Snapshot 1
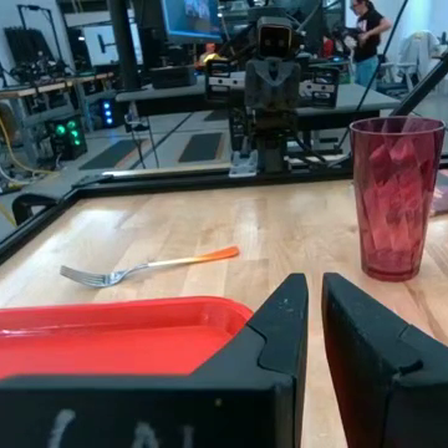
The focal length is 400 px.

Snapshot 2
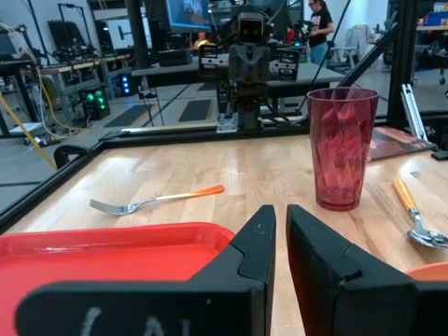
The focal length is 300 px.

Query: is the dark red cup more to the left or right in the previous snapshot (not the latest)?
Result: Right.
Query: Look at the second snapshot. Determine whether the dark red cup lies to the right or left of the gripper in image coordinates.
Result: Right.
